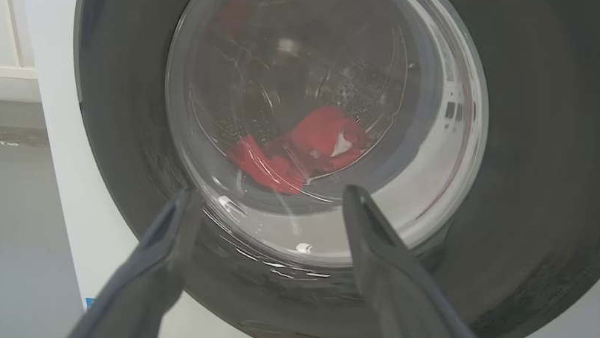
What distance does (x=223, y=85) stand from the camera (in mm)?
455

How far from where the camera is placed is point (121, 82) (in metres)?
0.362

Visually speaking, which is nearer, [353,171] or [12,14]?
[353,171]

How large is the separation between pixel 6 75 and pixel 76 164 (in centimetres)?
96.0

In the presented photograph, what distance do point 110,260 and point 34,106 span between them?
38.87 inches

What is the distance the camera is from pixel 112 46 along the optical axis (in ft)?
1.116

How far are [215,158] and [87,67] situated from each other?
0.190m

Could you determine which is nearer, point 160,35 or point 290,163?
point 160,35

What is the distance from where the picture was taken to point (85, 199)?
1.448ft

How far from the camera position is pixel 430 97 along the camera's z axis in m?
0.428

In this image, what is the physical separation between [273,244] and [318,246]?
0.058 meters

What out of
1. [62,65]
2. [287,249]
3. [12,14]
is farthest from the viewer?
[12,14]

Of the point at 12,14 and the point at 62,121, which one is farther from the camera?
the point at 12,14

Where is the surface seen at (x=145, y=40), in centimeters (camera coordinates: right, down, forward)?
(-16.0, -13.3, 35.7)

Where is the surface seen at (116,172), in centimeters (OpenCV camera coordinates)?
(-20.8, 0.4, 40.1)

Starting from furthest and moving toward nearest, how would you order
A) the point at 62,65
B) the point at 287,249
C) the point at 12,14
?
1. the point at 12,14
2. the point at 287,249
3. the point at 62,65

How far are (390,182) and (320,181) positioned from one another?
0.090 m

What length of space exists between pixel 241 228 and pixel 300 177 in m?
0.104

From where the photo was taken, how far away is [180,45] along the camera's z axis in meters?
0.379

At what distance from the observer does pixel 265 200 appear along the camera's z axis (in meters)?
0.490

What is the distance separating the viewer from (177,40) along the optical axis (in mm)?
376

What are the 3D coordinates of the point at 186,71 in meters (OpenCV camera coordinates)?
(-0.128, -0.110, 0.400)

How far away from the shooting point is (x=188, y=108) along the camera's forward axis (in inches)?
17.01
